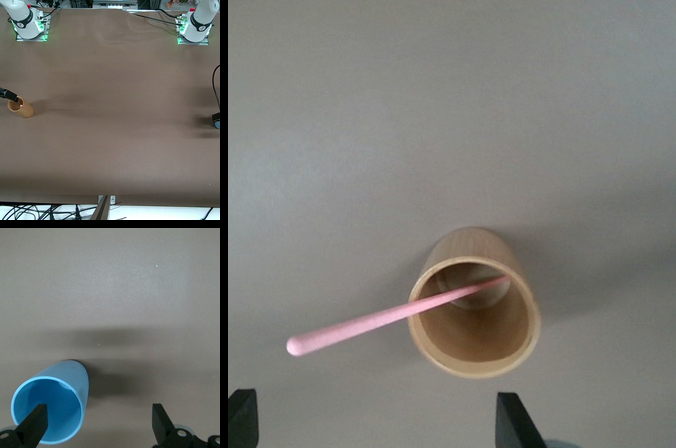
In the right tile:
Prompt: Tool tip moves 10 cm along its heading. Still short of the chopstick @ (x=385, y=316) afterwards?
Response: No.

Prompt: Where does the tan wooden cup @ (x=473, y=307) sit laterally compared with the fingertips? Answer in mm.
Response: Right 71 mm.

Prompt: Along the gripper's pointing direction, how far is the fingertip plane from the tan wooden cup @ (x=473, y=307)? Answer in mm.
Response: 197 mm.

